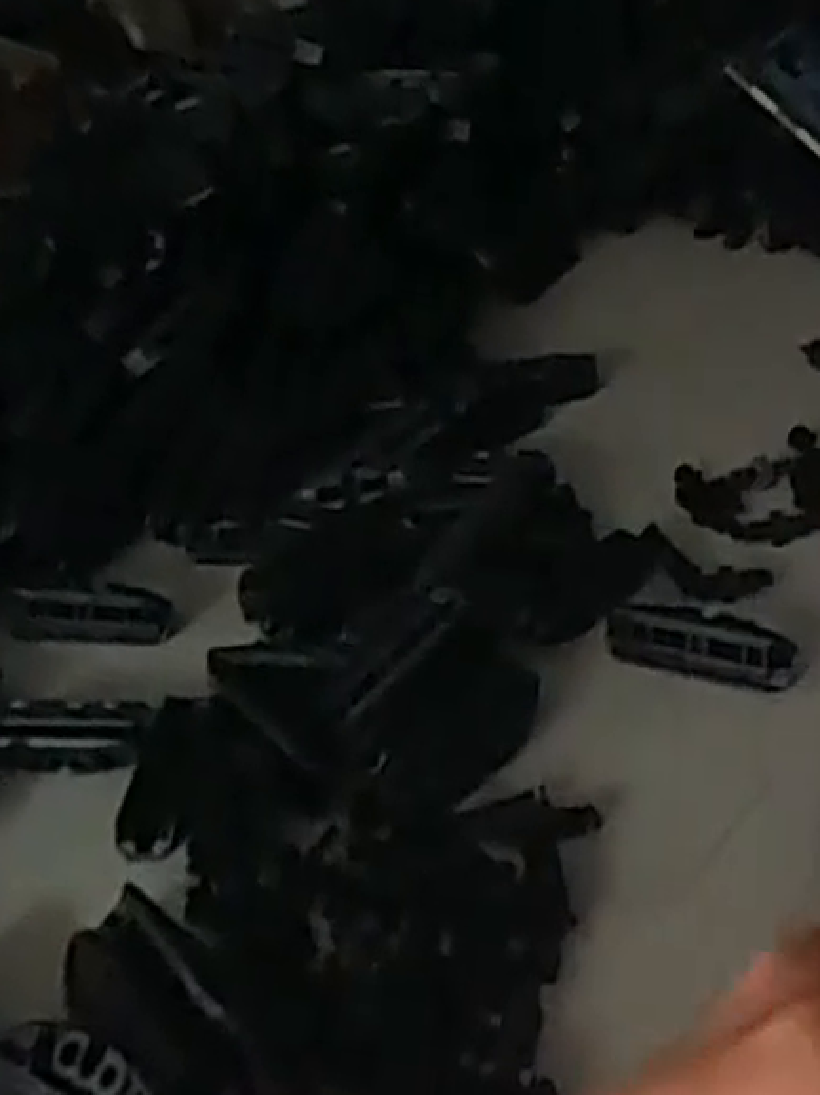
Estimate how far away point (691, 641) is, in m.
0.498
